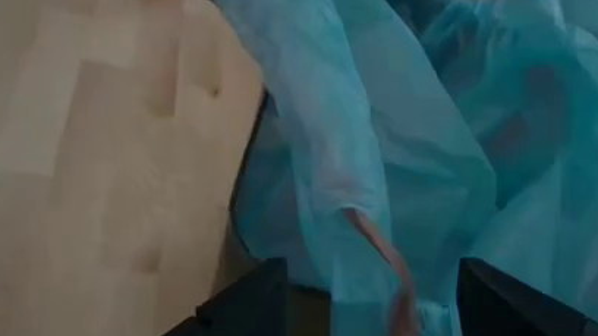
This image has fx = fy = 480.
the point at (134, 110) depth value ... 44.1 centimeters
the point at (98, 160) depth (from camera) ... 39.7 centimeters
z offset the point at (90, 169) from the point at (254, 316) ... 31.5 centimeters
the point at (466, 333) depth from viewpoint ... 9.4 centimeters
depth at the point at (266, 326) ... 8.1 centimeters
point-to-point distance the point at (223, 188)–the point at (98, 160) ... 10.3 centimeters
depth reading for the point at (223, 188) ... 42.2 centimeters
